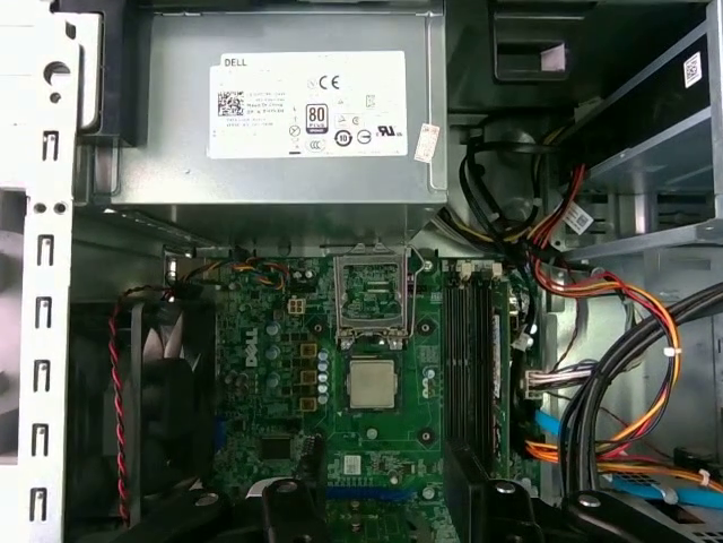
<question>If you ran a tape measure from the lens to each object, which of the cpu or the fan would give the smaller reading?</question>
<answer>the fan</answer>
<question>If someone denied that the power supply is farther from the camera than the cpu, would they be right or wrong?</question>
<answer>right</answer>
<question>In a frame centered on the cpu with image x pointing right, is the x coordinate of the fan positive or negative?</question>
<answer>negative</answer>
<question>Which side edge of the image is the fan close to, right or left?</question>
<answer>left</answer>
